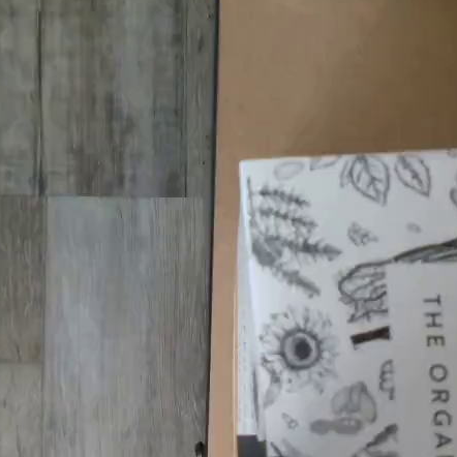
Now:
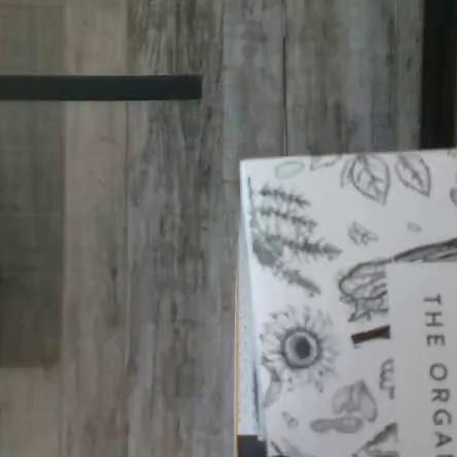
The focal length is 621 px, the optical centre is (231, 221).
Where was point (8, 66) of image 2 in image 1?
out of view
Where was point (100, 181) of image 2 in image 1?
out of view
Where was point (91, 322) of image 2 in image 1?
out of view
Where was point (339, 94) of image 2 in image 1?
[111, 83]
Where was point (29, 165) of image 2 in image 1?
out of view
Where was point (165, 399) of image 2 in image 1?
out of view
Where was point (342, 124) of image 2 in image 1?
[115, 121]
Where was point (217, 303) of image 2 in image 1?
out of view
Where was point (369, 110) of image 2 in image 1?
[150, 103]
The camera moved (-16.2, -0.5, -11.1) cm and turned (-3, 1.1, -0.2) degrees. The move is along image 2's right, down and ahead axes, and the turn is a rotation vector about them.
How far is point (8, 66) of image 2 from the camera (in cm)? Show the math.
Same point in image 1: out of view, so can't triangulate
Depth ≈ 46.7 cm
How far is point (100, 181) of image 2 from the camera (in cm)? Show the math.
Same point in image 1: out of view, so can't triangulate
Depth ≈ 46.9 cm
